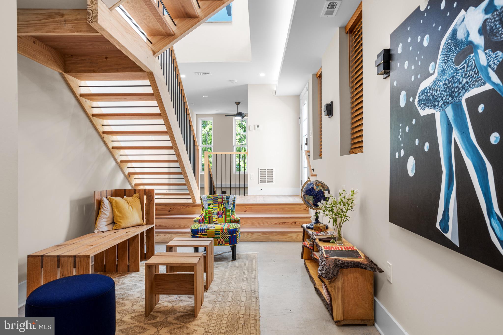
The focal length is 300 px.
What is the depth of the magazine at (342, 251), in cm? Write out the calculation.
Edges: (323, 252), (361, 253)
Real span ≈ 31.5 cm
Span in pixels = √((361 − 323)² + (253 − 252)²) = 38 px
Distance from the camera = focal length × real span / span in pixels = 300 × 31.5 / 38 = 248.7 cm
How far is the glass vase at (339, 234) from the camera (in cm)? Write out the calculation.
Edges: (339, 226), (339, 245)
Real span ≈ 17.3 cm
Span in pixels = 245 − 226 = 19 px
Distance from the camera = focal length × real span / span in pixels = 300 × 17.3 / 19 = 273.2 cm
